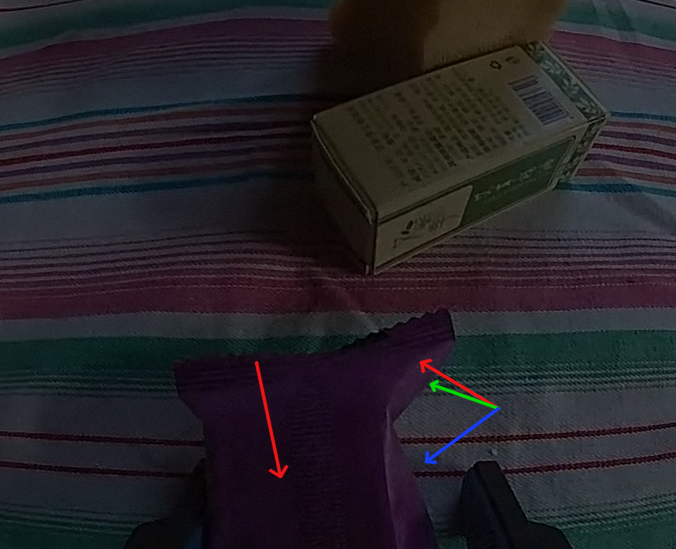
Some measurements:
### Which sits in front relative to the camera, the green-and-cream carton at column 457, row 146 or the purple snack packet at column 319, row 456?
purple snack packet

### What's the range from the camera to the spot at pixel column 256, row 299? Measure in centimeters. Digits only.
13.7

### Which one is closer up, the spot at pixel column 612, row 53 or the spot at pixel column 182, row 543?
spot at pixel column 182, row 543

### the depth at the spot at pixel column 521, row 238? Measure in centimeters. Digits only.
14.4

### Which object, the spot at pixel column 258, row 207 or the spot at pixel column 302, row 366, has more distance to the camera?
spot at pixel column 258, row 207

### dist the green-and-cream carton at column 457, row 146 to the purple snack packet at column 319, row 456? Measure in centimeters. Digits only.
7.2

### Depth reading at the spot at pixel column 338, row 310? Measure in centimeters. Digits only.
13.5

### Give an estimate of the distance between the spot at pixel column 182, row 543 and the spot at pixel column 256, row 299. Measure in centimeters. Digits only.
6.5

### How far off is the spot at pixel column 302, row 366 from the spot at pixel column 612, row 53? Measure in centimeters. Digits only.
16.2

